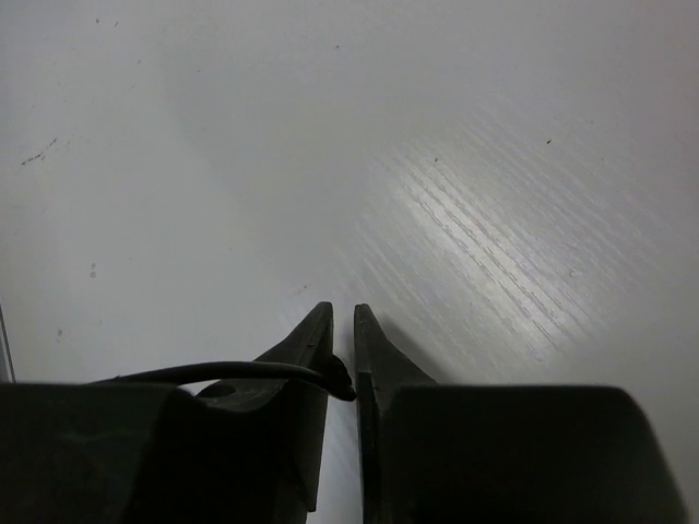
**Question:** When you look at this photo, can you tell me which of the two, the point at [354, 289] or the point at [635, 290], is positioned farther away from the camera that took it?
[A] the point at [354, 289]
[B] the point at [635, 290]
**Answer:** A

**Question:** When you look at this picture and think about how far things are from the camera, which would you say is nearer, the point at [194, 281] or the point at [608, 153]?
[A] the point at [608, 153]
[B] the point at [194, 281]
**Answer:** A

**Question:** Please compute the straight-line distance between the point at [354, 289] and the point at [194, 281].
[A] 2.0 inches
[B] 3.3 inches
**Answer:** B

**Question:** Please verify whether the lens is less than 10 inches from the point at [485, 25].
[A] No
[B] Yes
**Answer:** B

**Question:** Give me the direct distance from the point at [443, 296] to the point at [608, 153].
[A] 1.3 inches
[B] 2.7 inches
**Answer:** B

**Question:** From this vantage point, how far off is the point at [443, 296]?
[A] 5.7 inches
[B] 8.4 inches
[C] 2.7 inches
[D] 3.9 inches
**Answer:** A

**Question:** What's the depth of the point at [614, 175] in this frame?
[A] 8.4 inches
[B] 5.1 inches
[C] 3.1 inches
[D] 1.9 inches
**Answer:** B

